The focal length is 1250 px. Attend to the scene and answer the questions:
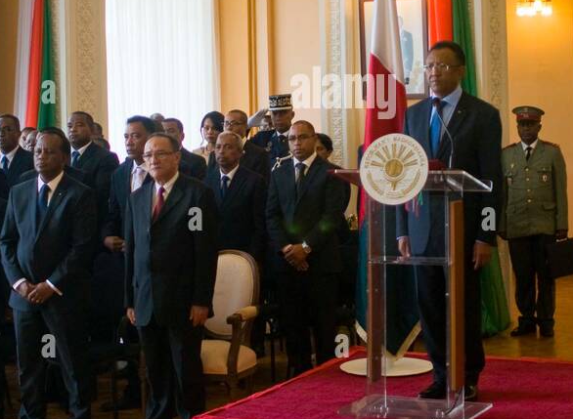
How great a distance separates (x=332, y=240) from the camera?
729 centimetres

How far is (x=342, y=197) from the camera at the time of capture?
7426 millimetres

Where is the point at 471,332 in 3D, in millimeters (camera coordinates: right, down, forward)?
(805, 534, 5441)

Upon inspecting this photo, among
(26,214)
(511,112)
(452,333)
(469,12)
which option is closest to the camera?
(452,333)

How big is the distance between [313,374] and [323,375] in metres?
0.05

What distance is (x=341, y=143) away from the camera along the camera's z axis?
922 centimetres

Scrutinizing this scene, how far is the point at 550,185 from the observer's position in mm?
9005

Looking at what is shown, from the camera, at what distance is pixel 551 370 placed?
599 cm

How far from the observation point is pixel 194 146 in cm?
1392

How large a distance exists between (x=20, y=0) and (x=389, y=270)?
246 inches

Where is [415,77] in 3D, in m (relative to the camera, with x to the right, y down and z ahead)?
(0.92, -0.94, 8.85)

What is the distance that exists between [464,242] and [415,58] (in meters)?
3.82

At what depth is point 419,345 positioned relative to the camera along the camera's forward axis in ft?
23.9

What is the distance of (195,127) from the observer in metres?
13.7

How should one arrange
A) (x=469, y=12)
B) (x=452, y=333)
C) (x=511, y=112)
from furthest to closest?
(x=511, y=112) > (x=469, y=12) > (x=452, y=333)

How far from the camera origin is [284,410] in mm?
5288

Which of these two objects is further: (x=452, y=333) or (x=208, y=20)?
(x=208, y=20)

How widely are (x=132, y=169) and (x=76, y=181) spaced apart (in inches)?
35.2

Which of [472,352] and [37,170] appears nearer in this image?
[472,352]

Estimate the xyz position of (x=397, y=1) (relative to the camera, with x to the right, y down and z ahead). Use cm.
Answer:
(80, -151, 900)

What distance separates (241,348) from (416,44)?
318cm

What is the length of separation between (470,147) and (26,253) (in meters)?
2.39
